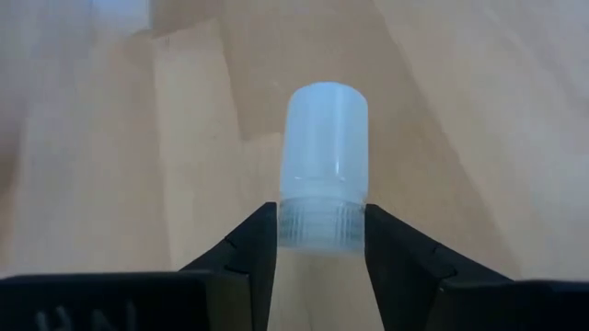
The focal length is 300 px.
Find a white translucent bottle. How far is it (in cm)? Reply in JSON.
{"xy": [324, 171], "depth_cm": 10.2}
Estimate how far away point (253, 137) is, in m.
0.157
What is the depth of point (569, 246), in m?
0.111
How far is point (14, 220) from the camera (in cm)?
16.7
